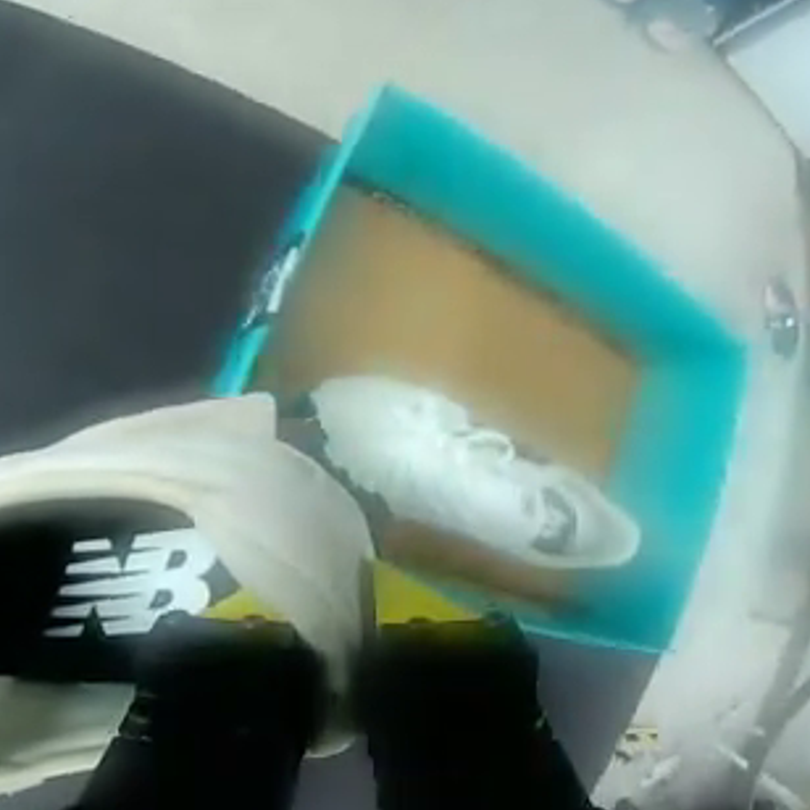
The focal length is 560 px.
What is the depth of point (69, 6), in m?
1.12
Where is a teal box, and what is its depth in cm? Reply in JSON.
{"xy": [406, 151], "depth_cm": 38.2}
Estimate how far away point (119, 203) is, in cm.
40.9
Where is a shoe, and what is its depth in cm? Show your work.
Position in the image: (453, 474)
Endpoints: (441, 528), (496, 432)
Size in pixels = sqrt((496 - 441)**2 + (528 - 432)**2) = 111 px
Physical size ~ 7.9 cm
Depth = focal length * physical size / size in pixels = 560 * 7.9 / 111 = 39.9 cm
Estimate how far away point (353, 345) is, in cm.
45.4
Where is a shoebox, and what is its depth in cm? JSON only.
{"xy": [435, 264], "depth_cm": 47.9}
